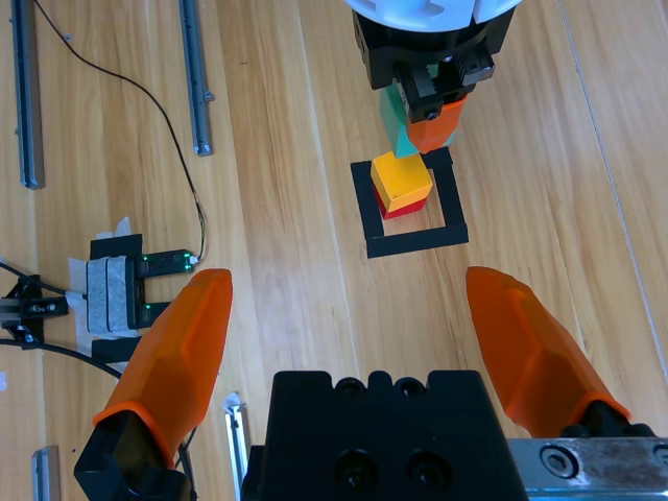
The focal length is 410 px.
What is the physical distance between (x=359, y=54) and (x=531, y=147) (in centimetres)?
20.9

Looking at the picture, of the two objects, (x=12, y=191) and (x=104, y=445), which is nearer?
(x=104, y=445)

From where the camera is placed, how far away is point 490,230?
1.345ft

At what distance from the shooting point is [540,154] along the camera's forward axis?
419mm

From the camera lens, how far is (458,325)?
398mm

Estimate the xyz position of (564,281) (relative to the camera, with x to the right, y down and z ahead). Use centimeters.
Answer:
(22.6, 2.2, 39.9)

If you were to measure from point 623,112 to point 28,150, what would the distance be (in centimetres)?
62.9

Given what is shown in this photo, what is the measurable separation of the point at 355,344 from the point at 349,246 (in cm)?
9.7

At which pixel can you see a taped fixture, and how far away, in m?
[115,283], 0.401 m

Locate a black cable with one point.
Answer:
[174, 138]

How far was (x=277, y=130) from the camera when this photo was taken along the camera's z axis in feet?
1.432

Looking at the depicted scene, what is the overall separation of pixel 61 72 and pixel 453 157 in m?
0.448

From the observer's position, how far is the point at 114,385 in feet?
1.327

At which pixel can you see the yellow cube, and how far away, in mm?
(403, 180), 339 mm

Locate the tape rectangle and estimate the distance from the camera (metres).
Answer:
[364,205], 0.420 metres

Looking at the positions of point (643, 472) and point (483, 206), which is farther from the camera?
point (483, 206)

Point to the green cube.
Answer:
(391, 123)

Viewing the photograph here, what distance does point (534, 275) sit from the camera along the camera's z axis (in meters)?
0.401

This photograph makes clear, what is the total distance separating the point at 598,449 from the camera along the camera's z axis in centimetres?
7.4

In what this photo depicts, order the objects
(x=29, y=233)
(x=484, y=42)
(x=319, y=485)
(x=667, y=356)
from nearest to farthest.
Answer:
(x=319, y=485)
(x=484, y=42)
(x=667, y=356)
(x=29, y=233)

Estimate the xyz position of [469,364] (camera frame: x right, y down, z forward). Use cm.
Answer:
(13.0, 10.1, 39.1)

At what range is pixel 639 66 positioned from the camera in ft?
1.402
